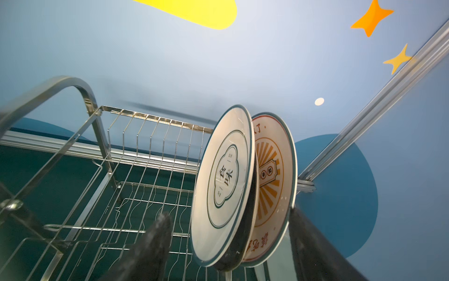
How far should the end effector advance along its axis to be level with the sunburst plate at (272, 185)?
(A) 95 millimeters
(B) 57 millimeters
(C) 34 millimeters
A
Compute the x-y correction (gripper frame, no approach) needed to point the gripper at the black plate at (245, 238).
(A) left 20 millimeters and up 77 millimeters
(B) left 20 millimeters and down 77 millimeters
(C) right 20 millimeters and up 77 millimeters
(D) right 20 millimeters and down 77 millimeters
D
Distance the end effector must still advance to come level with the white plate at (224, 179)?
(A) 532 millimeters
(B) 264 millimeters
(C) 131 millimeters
C
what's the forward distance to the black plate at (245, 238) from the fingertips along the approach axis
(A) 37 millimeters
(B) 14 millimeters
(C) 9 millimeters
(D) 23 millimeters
A
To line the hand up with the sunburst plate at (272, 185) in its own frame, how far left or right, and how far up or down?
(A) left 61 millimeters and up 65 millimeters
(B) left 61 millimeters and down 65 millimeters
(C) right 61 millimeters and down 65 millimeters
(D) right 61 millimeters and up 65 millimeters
C
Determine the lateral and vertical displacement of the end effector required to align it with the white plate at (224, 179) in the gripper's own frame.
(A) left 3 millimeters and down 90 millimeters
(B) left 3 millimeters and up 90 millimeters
A
